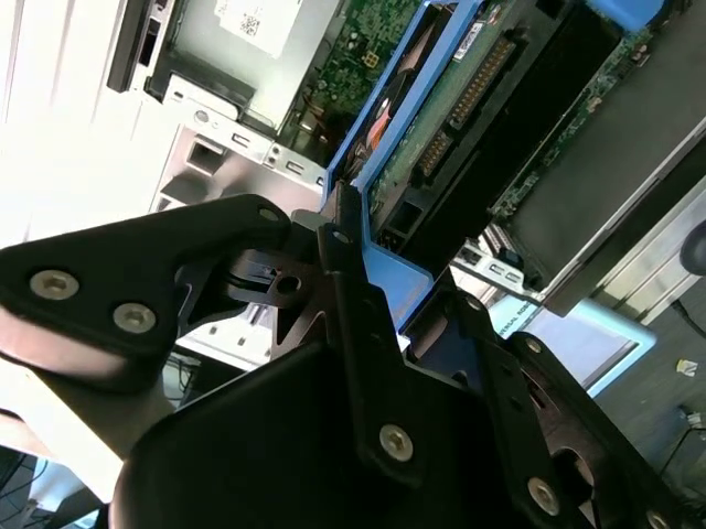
Estimate the distance from the camera to the spot at 174,218. Use centimeters.
=> Roughly 9.4 centimetres
Out of the spot at 207,390 and the spot at 671,374, which one is the farther away?
=> The spot at 671,374
Which of the spot at 238,101 and the spot at 481,186 is at the greater distance from the camera?
=> The spot at 238,101
I want to know how far the spot at 182,180 is from the camera. Use centimeters.
=> Roughly 45.9 centimetres
Report the depth value at the spot at 620,249. Use centimeters.
=> Roughly 31.5 centimetres
I'd like to know the distance between the spot at 174,218 and the spot at 238,101. Use centimeters.
=> Roughly 19.7 centimetres
Say how far the spot at 207,390 is from the spot at 671,374. Use centimeters.
=> Roughly 176.8 centimetres
What's the length of the vector from the spot at 481,186 to the spot at 620,249 in centimeters?
=> Roughly 24.0 centimetres
